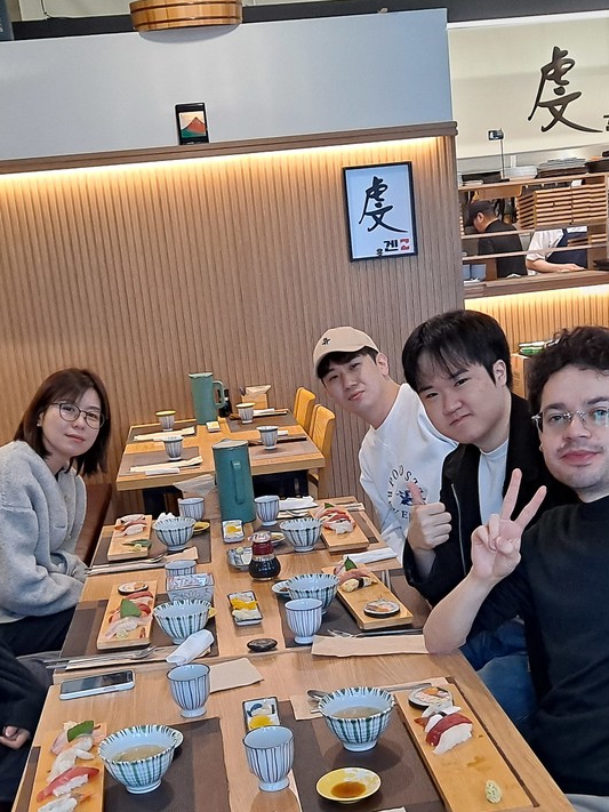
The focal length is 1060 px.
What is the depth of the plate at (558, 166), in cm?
641.6
